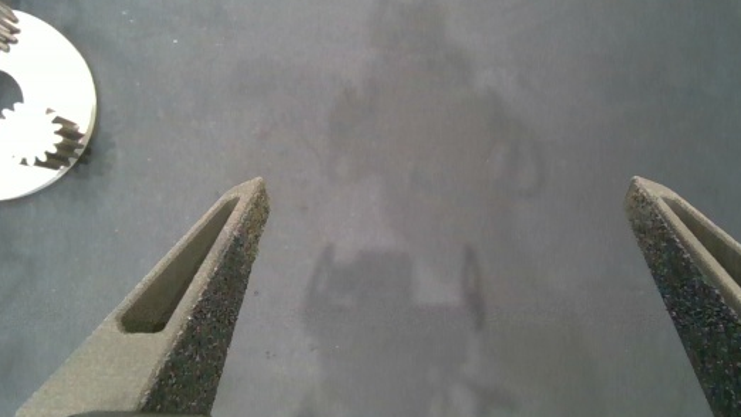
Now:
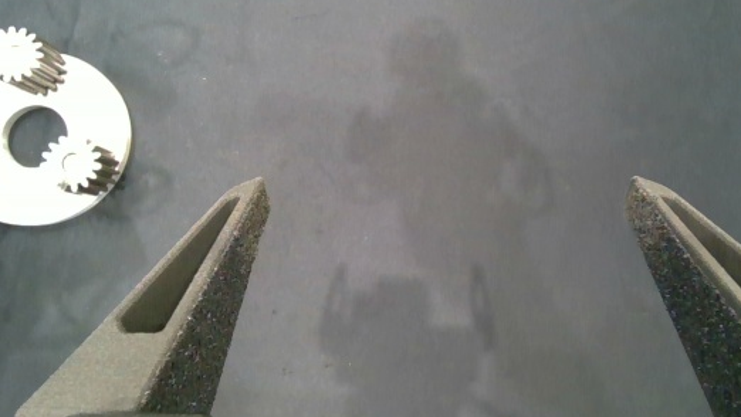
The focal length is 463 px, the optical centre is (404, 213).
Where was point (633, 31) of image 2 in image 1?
out of view
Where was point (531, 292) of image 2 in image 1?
[525, 271]
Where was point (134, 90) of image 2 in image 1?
[97, 52]
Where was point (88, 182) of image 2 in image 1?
[47, 156]
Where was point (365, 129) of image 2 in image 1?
[351, 99]
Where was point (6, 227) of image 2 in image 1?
out of view
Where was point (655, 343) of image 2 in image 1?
[648, 323]
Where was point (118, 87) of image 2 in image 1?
[79, 48]
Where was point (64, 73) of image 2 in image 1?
[17, 31]
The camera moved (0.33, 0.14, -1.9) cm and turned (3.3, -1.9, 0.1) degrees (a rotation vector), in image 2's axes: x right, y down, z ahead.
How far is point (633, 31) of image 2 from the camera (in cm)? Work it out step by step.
Same point in image 1: out of view, so can't triangulate
Estimated depth ≈ 39.3 cm
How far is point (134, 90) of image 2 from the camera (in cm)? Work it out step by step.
Same point in image 1: (97, 52)
Lens distortion: small
Corrected for the turn = (97, 52) rotated by (-3.3, 1.9, -0.1) degrees = (124, 85)
Shift in x = 124 - 134 = -10 px
Pixels from centre = 124 - 404 = -280 px
Depth = (focal length × move right - pixels from centre × move ahead) / shift = (463 × 0.33 - (-280) × (-1.9)) / (-10) = (152.79 - 532) / (-10) = -379.21 / (-10) = 37.9 cm
